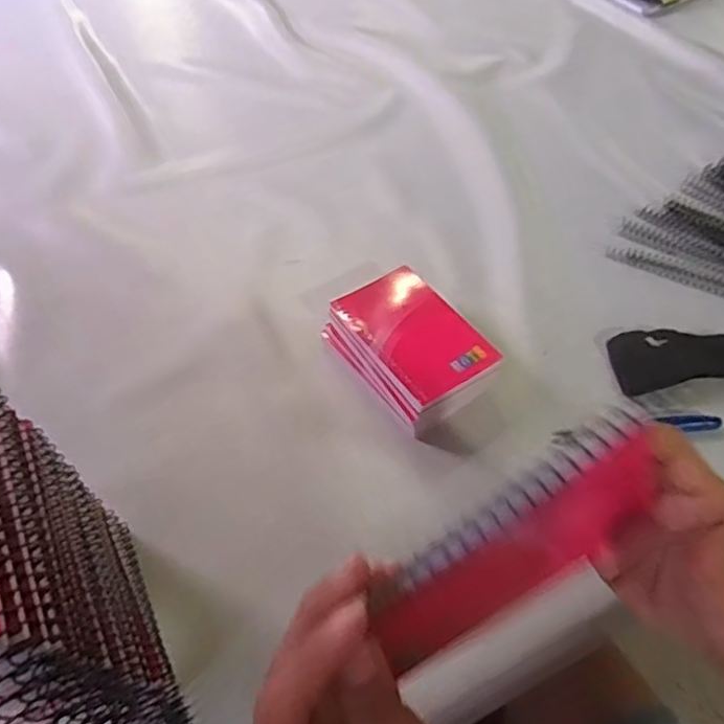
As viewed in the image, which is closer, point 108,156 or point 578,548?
point 578,548

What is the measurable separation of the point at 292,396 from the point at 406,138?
0.343 meters

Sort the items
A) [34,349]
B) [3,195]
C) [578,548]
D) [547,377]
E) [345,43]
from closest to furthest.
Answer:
1. [578,548]
2. [547,377]
3. [34,349]
4. [3,195]
5. [345,43]

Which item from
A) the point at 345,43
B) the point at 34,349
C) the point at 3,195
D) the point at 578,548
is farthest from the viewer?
the point at 345,43

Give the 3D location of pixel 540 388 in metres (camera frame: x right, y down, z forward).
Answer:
(0.142, 0.021, 0.522)

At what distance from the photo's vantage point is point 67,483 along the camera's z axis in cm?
36.2

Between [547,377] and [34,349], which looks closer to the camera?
[547,377]

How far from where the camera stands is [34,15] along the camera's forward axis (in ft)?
3.102

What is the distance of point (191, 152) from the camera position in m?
0.725

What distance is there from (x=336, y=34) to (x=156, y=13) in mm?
257

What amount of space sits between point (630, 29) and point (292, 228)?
534mm

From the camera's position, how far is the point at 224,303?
606 millimetres

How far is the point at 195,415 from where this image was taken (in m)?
0.543

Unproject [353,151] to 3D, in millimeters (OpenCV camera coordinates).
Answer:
(-9, -233, 723)

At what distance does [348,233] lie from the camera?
65.3cm

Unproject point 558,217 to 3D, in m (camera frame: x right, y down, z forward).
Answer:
(0.195, -0.144, 0.648)

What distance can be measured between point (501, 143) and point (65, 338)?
1.585 feet

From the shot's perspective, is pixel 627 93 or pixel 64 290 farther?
pixel 627 93

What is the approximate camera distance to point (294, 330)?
580 millimetres

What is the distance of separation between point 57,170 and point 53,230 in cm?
10.0

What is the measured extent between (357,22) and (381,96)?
22.2cm

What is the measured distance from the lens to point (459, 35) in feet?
2.832

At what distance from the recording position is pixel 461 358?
50.6 centimetres
